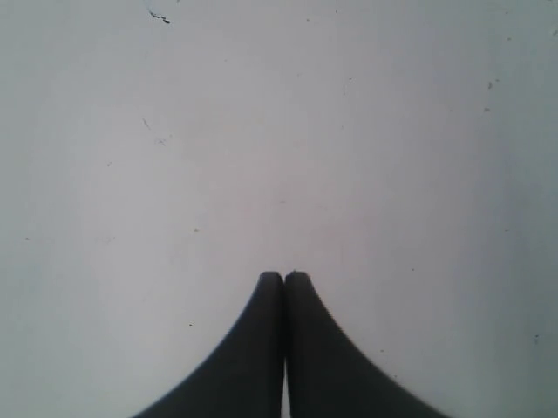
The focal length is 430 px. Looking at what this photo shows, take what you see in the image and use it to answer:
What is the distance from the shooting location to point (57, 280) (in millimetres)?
280

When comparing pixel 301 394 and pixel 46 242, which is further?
pixel 46 242

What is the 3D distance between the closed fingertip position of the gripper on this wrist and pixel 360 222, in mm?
172

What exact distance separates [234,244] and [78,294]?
10.6cm

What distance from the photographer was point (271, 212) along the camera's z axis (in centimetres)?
28.3

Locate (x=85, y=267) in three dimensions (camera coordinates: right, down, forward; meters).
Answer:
(-0.125, 0.051, 0.280)

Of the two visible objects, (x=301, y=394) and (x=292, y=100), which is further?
(x=292, y=100)

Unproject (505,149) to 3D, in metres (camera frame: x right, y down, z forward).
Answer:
(0.150, -0.026, 0.285)

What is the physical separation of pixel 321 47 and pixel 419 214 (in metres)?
0.129

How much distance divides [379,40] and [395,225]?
0.404 ft

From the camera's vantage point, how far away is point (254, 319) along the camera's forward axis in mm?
89

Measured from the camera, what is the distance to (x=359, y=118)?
286mm

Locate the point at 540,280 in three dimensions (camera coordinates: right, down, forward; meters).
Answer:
(0.171, 0.060, 0.283)

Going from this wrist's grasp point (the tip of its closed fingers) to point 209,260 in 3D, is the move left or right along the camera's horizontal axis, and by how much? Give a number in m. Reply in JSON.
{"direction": "left", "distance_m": 0.046}

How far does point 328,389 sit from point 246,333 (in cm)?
2.3

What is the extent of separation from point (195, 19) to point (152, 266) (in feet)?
0.543

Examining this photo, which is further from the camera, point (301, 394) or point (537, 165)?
point (537, 165)

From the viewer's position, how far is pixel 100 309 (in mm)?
280

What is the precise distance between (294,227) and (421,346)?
0.112 m

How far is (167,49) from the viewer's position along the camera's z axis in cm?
28.5

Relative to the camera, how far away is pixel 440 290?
0.282 metres

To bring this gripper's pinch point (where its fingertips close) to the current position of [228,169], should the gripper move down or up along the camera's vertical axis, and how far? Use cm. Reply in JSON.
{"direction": "up", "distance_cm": 4.5}

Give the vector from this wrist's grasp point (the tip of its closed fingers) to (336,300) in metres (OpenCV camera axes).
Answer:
(0.037, 0.041, 0.162)

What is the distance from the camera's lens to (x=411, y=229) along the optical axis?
0.929 feet

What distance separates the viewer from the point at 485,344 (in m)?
0.282
